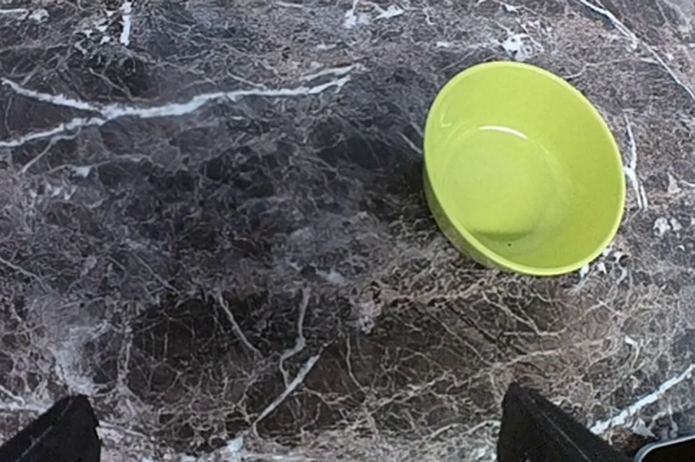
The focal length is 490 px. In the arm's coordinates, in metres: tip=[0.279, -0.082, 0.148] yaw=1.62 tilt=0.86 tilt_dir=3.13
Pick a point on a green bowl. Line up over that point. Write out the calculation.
Green bowl: at (524, 185)
Where the gripper would land: (279, 402)
Offset right in the picture ~ 0.136 m
Offset up in the picture ~ 0.106 m
Picture right, in the arm's axes = (cos(yaw), sin(yaw)) = (cos(1.62), sin(1.62)) = (-0.049, 0.999)
Picture up, in the arm's axes = (-sin(yaw), cos(yaw)) = (-0.999, -0.049)
Move = offset right * picture right + offset up * picture up = 0.136 * (-0.049, 0.999) + 0.106 * (-0.999, -0.049) = (-0.113, 0.131) m
Target = tip + move = (0.279, -0.082) + (-0.113, 0.131) = (0.166, 0.049) m
Distance to move = sqrt((-0.113)**2 + 0.131**2) = 0.173 m
Lined up before moving (within 0.02 m)? 0.173 >= 0.02, so no
